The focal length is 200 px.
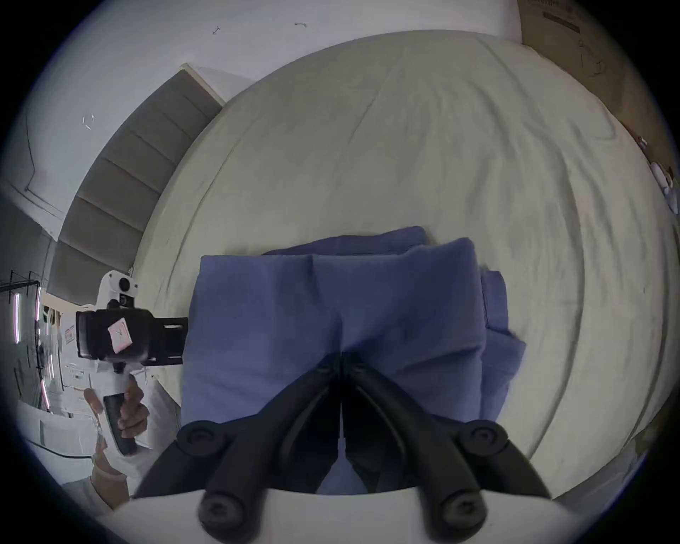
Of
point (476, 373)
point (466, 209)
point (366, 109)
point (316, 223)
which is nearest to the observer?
point (476, 373)

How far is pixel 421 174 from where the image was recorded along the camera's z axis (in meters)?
0.143

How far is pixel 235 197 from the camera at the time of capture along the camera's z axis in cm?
23.7

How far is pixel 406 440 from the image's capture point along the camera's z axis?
0.044 m

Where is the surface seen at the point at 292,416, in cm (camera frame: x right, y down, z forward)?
(-1.6, 4.7, 5.4)

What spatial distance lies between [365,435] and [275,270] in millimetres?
142

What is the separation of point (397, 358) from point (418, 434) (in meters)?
0.070

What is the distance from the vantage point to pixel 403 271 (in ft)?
0.404

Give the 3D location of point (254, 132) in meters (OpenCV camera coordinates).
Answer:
(-0.159, -0.259, 0.294)

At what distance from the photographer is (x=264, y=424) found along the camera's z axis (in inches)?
1.89

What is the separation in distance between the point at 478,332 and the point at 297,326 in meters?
0.125

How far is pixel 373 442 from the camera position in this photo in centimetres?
6.4

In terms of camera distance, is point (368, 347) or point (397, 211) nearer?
point (368, 347)

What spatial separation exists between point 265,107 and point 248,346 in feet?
1.581

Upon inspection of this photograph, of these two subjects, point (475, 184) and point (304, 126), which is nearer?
point (475, 184)

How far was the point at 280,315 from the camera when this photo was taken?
157 millimetres

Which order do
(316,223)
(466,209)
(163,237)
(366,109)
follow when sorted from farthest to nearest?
(163,237)
(366,109)
(316,223)
(466,209)

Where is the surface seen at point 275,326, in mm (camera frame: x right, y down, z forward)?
(-53, 44, 156)

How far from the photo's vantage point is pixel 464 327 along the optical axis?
0.099m

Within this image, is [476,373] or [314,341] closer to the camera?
[476,373]

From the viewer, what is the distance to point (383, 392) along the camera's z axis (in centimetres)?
6.6

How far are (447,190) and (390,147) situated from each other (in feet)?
0.235

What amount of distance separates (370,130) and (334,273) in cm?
16.1
